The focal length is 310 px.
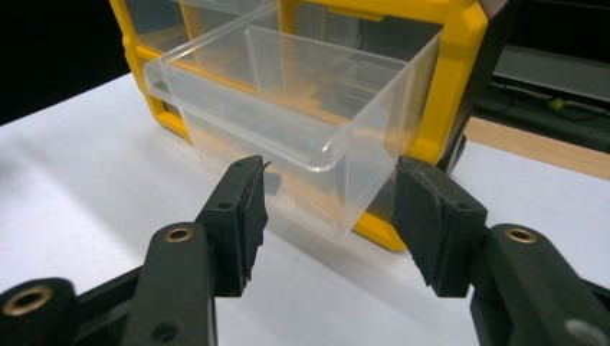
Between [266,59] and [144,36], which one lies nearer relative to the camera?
[266,59]

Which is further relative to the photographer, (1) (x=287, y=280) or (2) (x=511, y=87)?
(2) (x=511, y=87)

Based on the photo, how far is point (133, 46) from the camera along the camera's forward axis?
15.09 inches

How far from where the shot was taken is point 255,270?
28.9 cm

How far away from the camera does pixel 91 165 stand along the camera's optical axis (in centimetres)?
40.8

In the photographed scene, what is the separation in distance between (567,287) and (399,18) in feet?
0.564

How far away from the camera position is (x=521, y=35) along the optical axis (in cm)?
141.5

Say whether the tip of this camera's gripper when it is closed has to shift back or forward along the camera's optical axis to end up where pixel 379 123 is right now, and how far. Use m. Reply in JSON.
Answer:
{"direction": "forward", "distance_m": 0.030}

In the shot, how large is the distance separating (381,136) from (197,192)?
26.9 cm

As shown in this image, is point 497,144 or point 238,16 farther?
point 497,144

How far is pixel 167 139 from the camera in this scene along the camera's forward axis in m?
0.444

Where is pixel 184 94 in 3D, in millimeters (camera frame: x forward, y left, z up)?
(162, 62, 41)

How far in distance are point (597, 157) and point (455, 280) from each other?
1.584 ft

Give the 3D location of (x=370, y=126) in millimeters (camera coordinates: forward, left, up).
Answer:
(136, -29, 20)

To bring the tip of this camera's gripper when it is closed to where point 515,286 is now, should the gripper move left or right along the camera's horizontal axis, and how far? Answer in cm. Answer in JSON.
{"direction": "right", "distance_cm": 3.0}

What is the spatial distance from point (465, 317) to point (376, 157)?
0.587 feet

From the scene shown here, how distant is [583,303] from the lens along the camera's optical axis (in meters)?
0.051

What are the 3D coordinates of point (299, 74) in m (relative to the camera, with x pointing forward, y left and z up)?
(0.201, 0.003, 0.063)

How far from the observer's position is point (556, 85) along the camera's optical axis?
141.0cm

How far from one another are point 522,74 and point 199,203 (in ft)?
5.480

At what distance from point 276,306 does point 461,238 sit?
220 millimetres

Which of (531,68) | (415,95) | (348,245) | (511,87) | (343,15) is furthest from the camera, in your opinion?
(511,87)

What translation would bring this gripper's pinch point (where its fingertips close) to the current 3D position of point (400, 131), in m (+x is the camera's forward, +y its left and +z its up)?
(0.062, -0.045, 0.029)

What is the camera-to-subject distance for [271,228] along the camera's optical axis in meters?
0.323

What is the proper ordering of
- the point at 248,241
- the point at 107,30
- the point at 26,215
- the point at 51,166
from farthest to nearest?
the point at 107,30
the point at 51,166
the point at 26,215
the point at 248,241

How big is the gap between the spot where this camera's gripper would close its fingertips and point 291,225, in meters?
0.218

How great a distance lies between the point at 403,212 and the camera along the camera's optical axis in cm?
9.8
